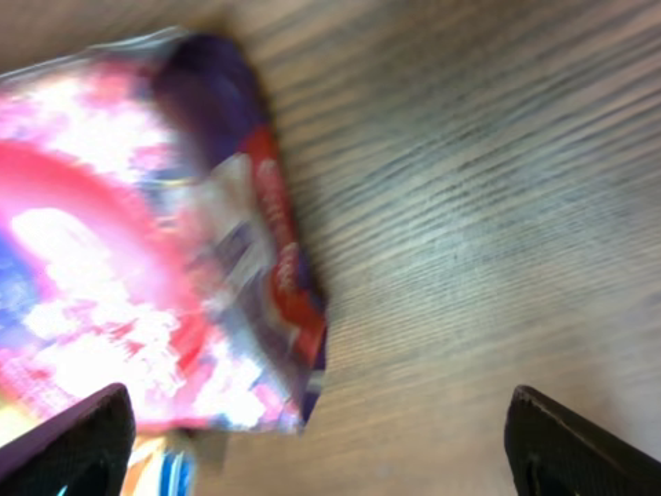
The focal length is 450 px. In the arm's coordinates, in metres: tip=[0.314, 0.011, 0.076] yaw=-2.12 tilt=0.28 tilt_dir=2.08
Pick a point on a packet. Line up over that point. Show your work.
Packet: at (116, 234)
Going straight down, the gripper lands at: (351, 195)
Error right in the image ~ -0.054 m
Error up in the image ~ 0.021 m (measured parallel to the ground, though from here the point appears below the landing spot)
Image right, in the arm's axes = (cos(yaw), sin(yaw)) = (cos(-2.12), sin(-2.12)) = (-0.522, -0.853)
Image up, in the arm's axes = (-sin(yaw), cos(yaw)) = (0.853, -0.522)
Move = error right * image right + error up * image up = -0.054 * (-0.522, -0.853) + 0.021 * (0.853, -0.522) = (0.046, 0.035) m
Target = tip + move = (0.314, 0.011) + (0.046, 0.035) = (0.360, 0.046) m
Length of the move = sqrt(0.046**2 + 0.035**2) = 0.058 m
Lined up before moving (within 0.02 m)? 0.058 >= 0.02, so no
